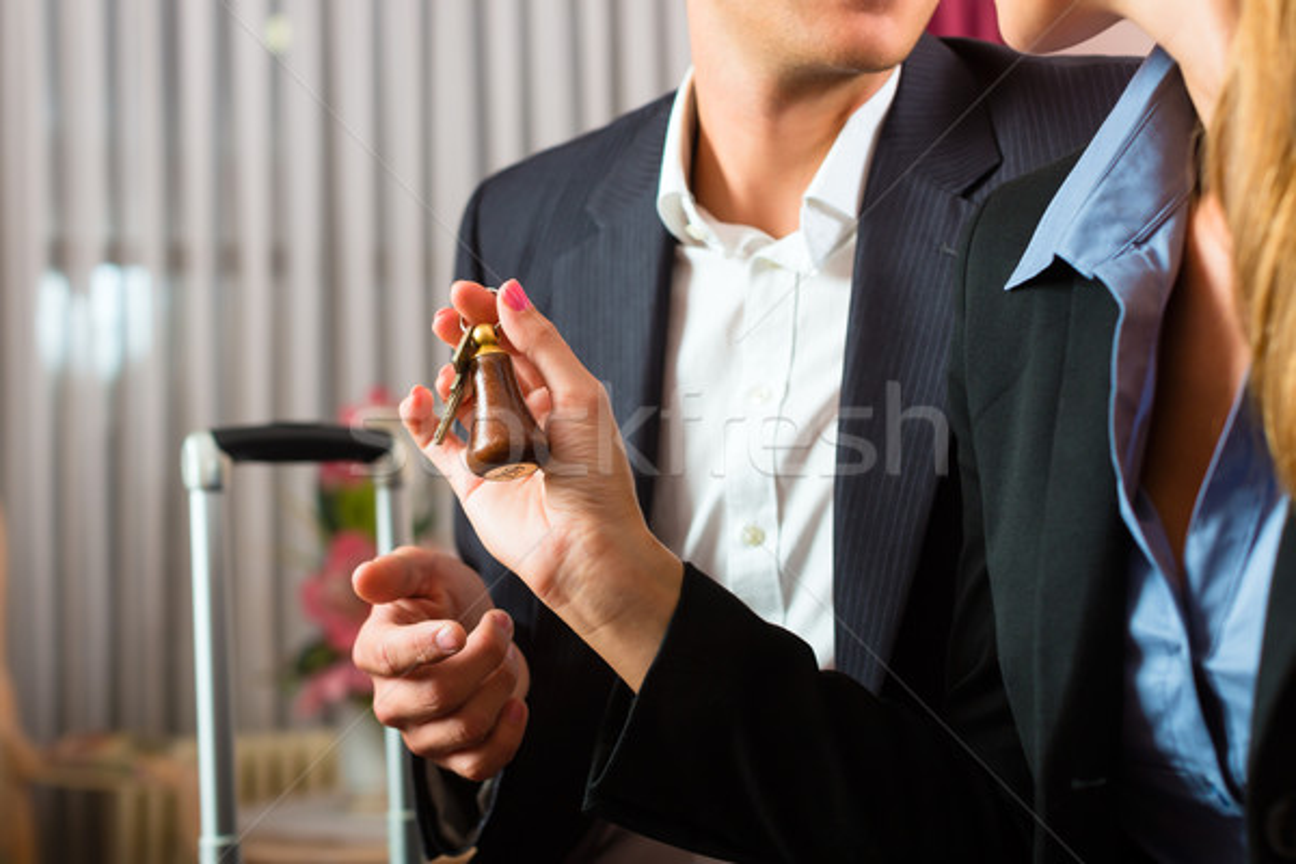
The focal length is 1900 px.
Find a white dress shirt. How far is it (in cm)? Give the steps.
Position in the image: (759, 383)
Edges: (690, 81), (750, 603)
Apparent size = sqrt((750 - 690)^2 + (603 - 81)^2) = 525 px
Real size: about 33.6 cm
Depth = focal length * real size / apparent size = 1900 * 33.6 / 525 = 121.6 cm
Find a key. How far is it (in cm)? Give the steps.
Position in the image: (456, 385)
Edges: (439, 443), (471, 329)
Apparent size = sqrt((471 - 439)^2 + (443 - 329)^2) = 118 px
Real size: about 6.0 cm
Depth = focal length * real size / apparent size = 1900 * 6.0 / 118 = 96.6 cm
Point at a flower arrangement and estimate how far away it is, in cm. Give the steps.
Position in the image: (333, 573)
Edges: (316, 716), (376, 387)
Apparent size = sqrt((376 - 316)^2 + (716 - 387)^2) = 334 px
Real size: about 42.5 cm
Depth = focal length * real size / apparent size = 1900 * 42.5 / 334 = 241.8 cm
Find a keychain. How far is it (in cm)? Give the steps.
Position in the image: (493, 409)
Edges: (467, 327), (515, 478)
Apparent size = sqrt((515 - 467)^2 + (478 - 327)^2) = 158 px
Real size: about 7.7 cm
Depth = focal length * real size / apparent size = 1900 * 7.7 / 158 = 92.6 cm
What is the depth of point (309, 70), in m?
2.933
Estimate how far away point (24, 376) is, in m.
2.768
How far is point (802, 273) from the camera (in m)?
1.227
